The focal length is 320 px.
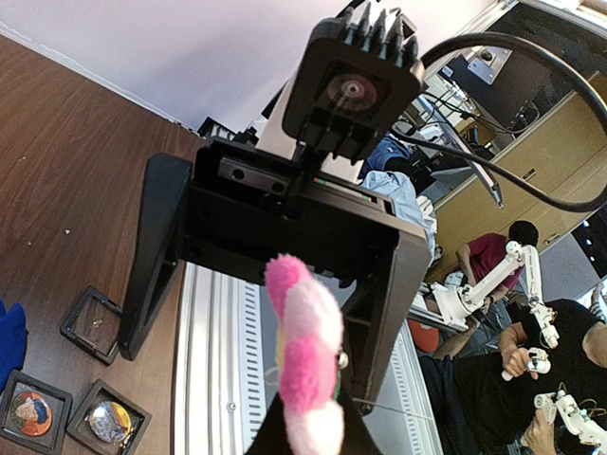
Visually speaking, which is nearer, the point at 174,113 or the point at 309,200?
the point at 309,200

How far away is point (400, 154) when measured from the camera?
2.971 feet

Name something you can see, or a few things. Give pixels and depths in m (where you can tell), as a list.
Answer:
- brooch (110,422): 0.239 m
- display cases (91,325): 0.296 m
- garment (8,332)

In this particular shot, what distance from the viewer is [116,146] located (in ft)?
1.564

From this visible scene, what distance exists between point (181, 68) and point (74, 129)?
0.903 feet

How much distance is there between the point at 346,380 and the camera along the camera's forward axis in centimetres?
12.5

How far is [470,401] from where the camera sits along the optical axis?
2.588 feet

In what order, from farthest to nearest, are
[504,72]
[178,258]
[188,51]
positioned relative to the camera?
1. [504,72]
2. [188,51]
3. [178,258]

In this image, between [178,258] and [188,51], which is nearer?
[178,258]

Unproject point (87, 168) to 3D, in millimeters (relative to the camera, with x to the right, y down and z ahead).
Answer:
(-347, -101, 410)

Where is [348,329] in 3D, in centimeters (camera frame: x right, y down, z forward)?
(1.9, 4.7, 15.3)

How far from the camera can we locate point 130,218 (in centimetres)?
42.5

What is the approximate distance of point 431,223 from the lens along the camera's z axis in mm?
824

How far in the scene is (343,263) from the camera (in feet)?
0.531

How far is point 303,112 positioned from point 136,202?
17.28 inches

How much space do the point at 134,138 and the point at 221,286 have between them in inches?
12.75

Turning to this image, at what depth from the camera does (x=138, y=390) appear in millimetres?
295

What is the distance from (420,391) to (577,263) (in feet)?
12.356
